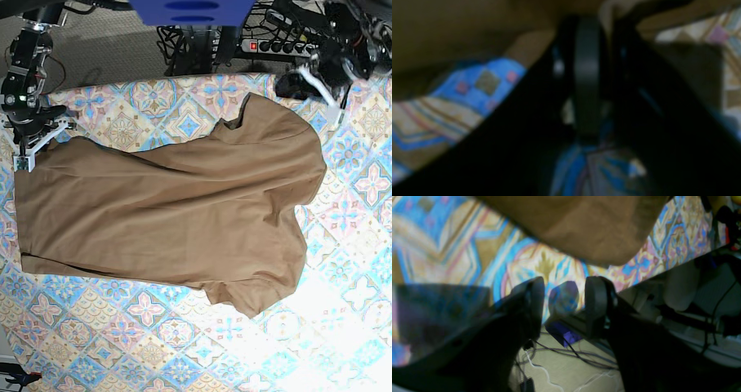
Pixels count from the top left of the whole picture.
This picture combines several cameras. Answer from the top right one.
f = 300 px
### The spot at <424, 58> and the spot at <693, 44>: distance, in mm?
Straight line: 100 mm.

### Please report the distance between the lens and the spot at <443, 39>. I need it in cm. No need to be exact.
Maybe 11 cm.

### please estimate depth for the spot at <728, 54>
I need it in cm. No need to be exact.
About 11 cm.

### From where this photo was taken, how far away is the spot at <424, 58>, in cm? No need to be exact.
Maybe 11 cm.

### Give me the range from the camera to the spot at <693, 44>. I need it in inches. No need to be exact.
It's 4 in away.

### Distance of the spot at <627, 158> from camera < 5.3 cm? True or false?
False

